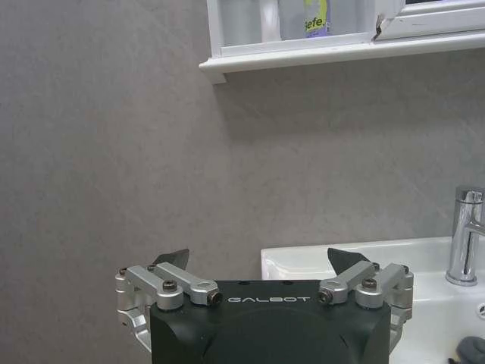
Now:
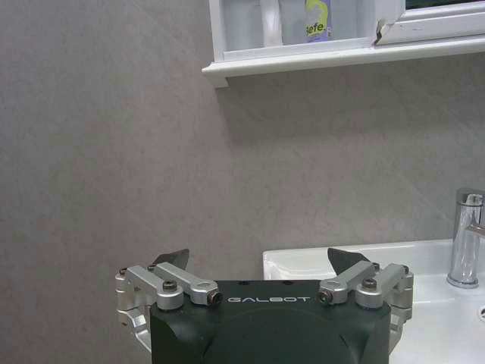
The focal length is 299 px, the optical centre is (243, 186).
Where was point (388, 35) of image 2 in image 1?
[388, 29]
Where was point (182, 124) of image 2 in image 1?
[179, 121]
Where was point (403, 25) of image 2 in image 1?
[403, 20]
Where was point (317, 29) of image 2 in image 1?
[316, 24]
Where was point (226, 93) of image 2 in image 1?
[224, 89]
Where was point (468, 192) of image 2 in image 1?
[468, 189]
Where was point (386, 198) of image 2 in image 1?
[386, 195]
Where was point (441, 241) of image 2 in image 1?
[440, 239]
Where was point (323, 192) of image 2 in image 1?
[322, 189]
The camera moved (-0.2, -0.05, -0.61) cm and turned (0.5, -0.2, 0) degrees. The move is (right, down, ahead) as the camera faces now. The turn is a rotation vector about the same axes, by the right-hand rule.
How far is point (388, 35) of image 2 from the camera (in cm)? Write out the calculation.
Match in image 1: (388, 29)
Lens distortion: small
With the camera's turn undone = (388, 29) rotated by (-0.5, 0.2, 0) degrees = (389, 32)
Parallax in y = 32 - 35 = -3 px, too small to triangulate
Depth by eye ~ 49.4 cm
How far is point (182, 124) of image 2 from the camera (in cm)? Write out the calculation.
Match in image 1: (179, 121)
Lens distortion: small
With the camera's turn undone = (179, 121) rotated by (-0.5, 0.2, 0) degrees = (180, 124)
Parallax in x = 180 - 182 = -2 px, too small to triangulate
Depth by eye ~ 65.4 cm
